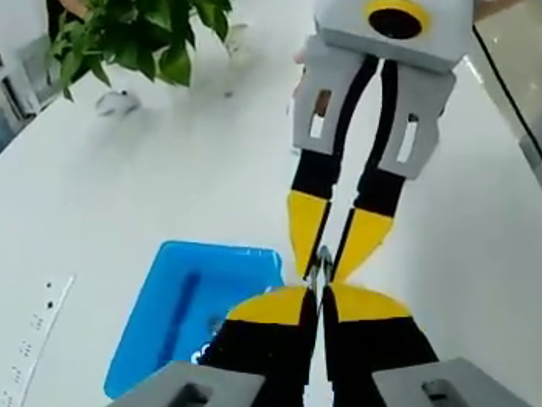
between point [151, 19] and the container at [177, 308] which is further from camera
point [151, 19]

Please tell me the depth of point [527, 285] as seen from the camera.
233 mm

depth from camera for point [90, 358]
284 mm

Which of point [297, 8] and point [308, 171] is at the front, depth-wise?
point [308, 171]

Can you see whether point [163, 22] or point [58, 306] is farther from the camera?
point [163, 22]

